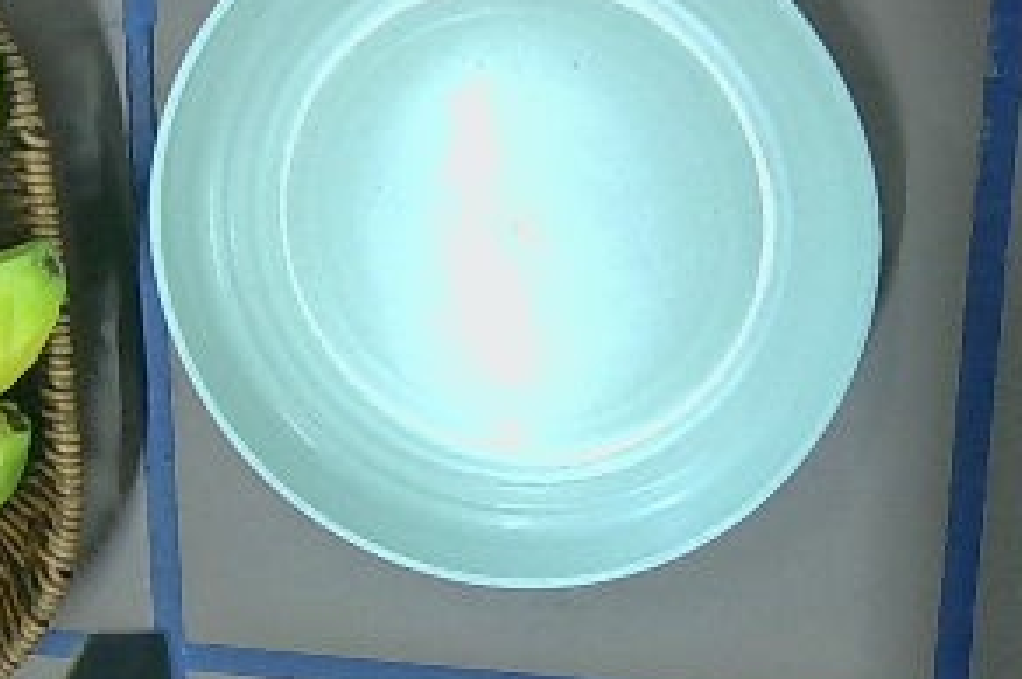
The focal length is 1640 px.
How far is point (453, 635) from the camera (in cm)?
49.8
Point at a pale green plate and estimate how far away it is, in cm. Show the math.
Position in the image: (519, 225)
Opposite edges: (161, 138), (874, 316)
Apparent size = √((874 - 161)² + (316 - 138)²) = 735 px
Physical size ≈ 19.7 cm
Distance = focal length × physical size / apparent size = 1640 × 19.7 / 735 = 44.0 cm
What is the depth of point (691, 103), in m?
0.435
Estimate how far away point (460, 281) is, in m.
0.460
